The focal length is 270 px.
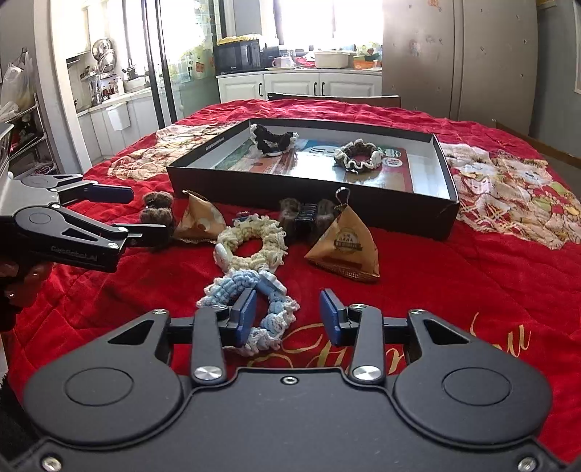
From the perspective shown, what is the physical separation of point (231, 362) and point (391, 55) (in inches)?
59.57

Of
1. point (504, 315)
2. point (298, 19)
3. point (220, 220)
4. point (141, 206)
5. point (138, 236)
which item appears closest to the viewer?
point (504, 315)

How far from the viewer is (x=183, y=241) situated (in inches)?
9.48

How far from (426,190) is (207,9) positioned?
2.553 metres

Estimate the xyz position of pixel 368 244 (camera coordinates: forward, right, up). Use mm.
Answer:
(189, 57, -11)

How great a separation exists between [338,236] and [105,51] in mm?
4269

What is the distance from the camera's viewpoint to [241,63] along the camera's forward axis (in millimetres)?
1855

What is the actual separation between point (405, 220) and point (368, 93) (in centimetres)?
172.0

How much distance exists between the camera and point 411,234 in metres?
0.231

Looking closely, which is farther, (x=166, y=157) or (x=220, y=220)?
(x=166, y=157)

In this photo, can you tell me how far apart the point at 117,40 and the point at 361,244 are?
14.355 ft

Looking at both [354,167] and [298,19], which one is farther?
[298,19]

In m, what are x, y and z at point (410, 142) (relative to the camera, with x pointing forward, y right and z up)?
(0.374, 0.188, 0.133)

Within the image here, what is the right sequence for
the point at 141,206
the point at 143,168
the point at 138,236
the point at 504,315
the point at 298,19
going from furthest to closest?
the point at 298,19 → the point at 143,168 → the point at 141,206 → the point at 138,236 → the point at 504,315

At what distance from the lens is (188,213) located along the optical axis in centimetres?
24.3

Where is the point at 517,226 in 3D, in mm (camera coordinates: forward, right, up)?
(223, 256, 2)

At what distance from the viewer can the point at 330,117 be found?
55.4 cm

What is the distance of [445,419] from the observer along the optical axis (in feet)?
0.117

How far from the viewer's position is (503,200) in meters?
0.267

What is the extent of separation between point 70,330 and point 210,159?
0.290 meters

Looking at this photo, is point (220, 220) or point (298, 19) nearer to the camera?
point (220, 220)

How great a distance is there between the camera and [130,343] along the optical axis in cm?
6.9

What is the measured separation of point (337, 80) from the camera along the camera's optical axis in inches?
65.23
